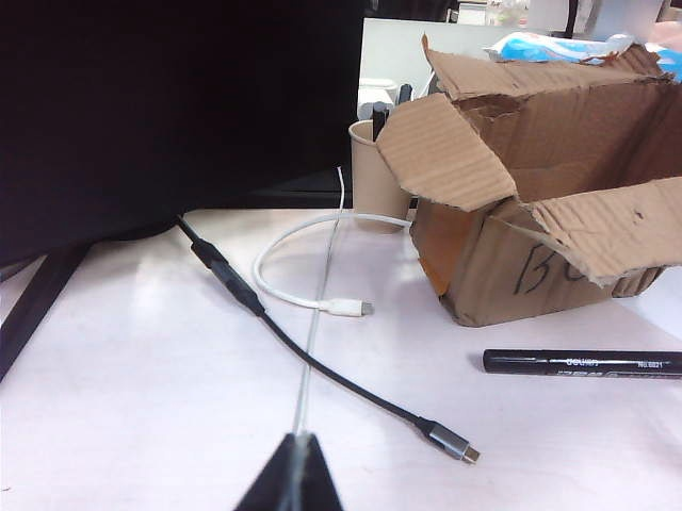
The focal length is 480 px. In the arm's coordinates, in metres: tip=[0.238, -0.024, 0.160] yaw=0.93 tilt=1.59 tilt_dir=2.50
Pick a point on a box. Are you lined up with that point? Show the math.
Box: at (540, 165)
Where the gripper would land, going straight down: below the picture
Offset right in the picture ~ 0.163 m
Offset up in the picture ~ 0.314 m
Picture right, in the arm's axes = (cos(yaw), sin(yaw)) = (cos(0.93), sin(0.93)) = (0.598, 0.802)
Picture up, in the arm's axes = (-sin(yaw), cos(yaw)) = (-0.802, 0.598)
Move = offset right * picture right + offset up * picture up = 0.163 * (0.598, 0.802) + 0.314 * (-0.802, 0.598) = (-0.154, 0.318) m
Goal = tip + move = (0.238, -0.024) + (-0.154, 0.318) = (0.084, 0.294) m
Length of the move = sqrt((-0.154)**2 + 0.318**2) = 0.353 m
Lined up (within 0.02 m)? 0.353 >= 0.02, so no
